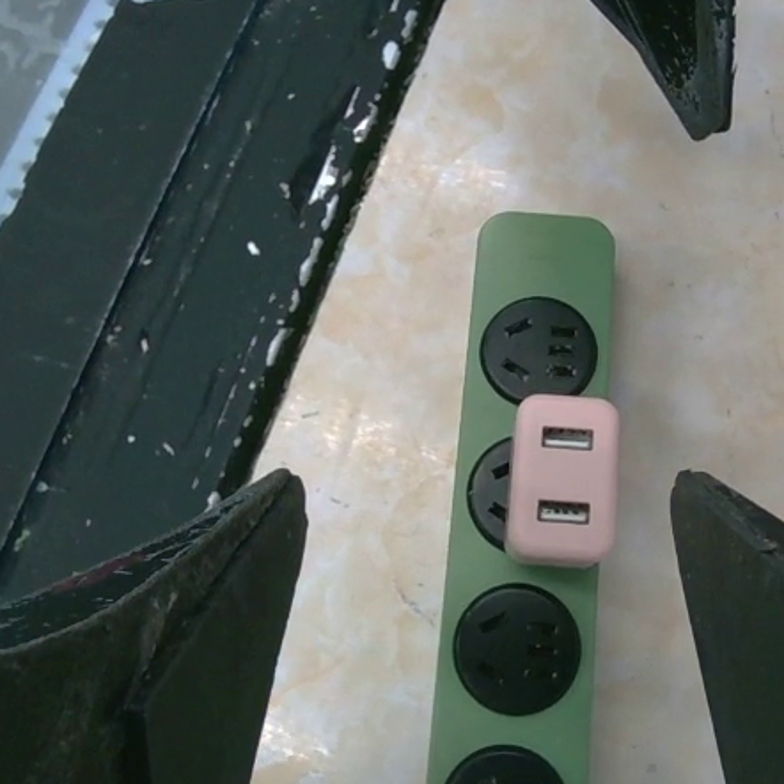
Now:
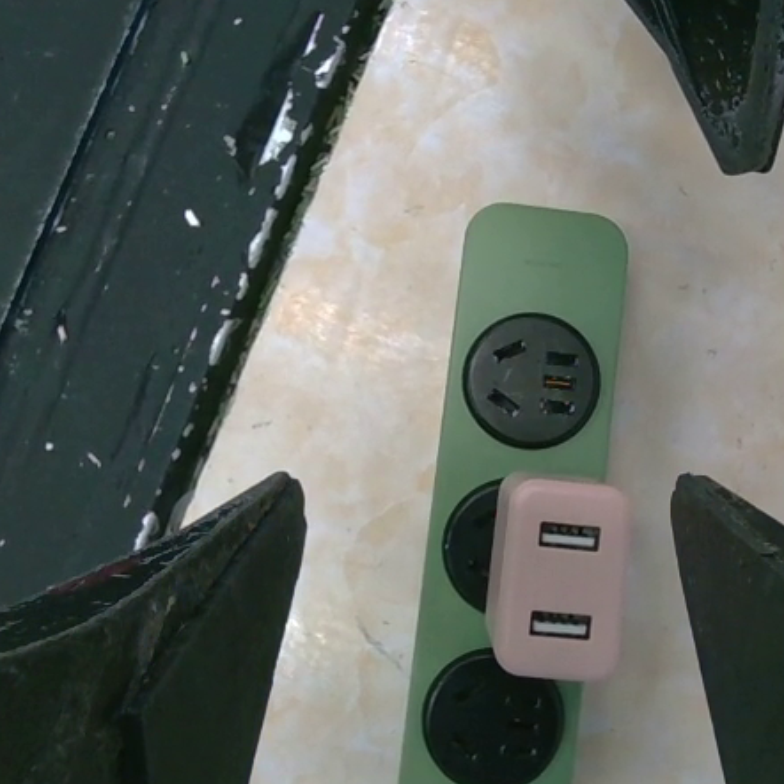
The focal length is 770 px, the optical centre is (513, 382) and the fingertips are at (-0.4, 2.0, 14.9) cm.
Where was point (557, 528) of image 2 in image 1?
[557, 432]
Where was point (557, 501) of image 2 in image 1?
[556, 410]
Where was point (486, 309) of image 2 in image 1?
[497, 295]
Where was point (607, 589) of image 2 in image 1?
[601, 481]
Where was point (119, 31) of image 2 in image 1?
[198, 107]
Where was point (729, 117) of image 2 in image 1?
[689, 87]
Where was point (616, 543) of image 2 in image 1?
[607, 442]
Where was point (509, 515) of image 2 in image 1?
[519, 426]
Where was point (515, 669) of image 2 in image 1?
[528, 551]
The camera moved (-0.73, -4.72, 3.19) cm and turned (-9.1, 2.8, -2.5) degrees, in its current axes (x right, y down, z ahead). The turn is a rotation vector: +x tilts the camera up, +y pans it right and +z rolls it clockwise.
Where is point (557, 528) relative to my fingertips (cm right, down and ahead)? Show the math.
Same point in image 1: (557, 432)
Lens distortion: small
With the camera's turn undone = (557, 432) rotated by (9.1, -2.8, 2.5) degrees = (520, 311)
Shift in y = 311 - 528 = -217 px
Pixels from centre = 311 - 382 = -71 px
Depth = (focal length × move down - pixels from centre × move ahead) / shift = (770 × (-4.72) - (-71) × 3.19) / (-217) = (-3634.4 - (-226.49)) / (-217) = -3407.91 / (-217) = 15.7 cm
Right of the camera = (x - centre x) × depth / focal length = (557 - 513) × 15.7 / 770 = 0.9 cm
Down from the camera = (y - centre y) × depth / focal length = (528 - 382) × 15.7 / 770 = 3.0 cm
From the fingertips = (right, down, depth) - fingertips = (0.9, 3.0, 15.7) - (-0.4, 2.0, 14.9) = (1.3, 1.0, 0.8) cm
If I closed now, would that point be between the fingertips? maybe
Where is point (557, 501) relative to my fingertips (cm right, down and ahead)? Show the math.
Same point in image 1: (556, 410)
Lens distortion: small
With the camera's turn undone = (556, 410) rotated by (9.1, -2.8, 2.5) degrees = (520, 288)
Shift in y = 288 - 501 = -213 px
Pixels from centre = 288 - 382 = -94 px
Depth = (focal length × move down - pixels from centre × move ahead) / shift = (770 × (-4.72) - (-94) × 3.19) / (-213) = (-3634.4 - (-299.86)) / (-213) = -3334.54 / (-213) = 15.7 cm
Right of the camera = (x - centre x) × depth / focal length = (557 - 513) × 15.7 / 770 = 0.9 cm
Down from the camera = (y - centre y) × depth / focal length = (501 - 382) × 15.7 / 770 = 2.4 cm
From the fingertips = (right, down, depth) - fingertips = (0.9, 2.4, 15.7) - (-0.4, 2.0, 14.9) = (1.3, 0.4, 0.8) cm
If I closed now, would that point be between the fingertips? yes
